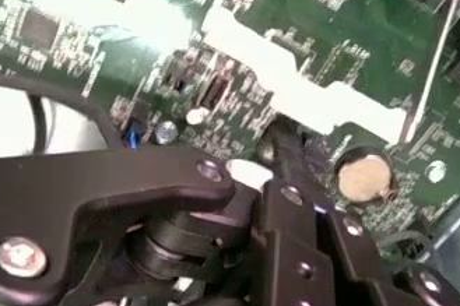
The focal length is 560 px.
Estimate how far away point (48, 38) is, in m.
0.180
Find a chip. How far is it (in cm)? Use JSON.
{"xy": [39, 30], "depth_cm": 17.9}
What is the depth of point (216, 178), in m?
0.114
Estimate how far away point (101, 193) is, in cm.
9.1
